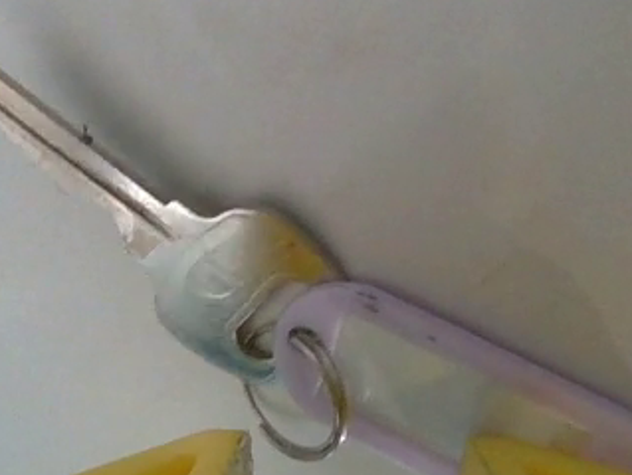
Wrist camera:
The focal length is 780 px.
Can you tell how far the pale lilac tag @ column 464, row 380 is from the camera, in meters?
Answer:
0.087 m.
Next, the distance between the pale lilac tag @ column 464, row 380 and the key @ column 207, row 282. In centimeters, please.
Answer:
3.3 cm.
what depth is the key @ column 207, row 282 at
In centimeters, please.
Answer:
9.5 cm.
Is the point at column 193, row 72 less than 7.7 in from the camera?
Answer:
Yes.
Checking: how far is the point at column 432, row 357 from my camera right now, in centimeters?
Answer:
8.8 cm.
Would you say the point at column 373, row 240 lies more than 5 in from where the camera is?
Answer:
No.
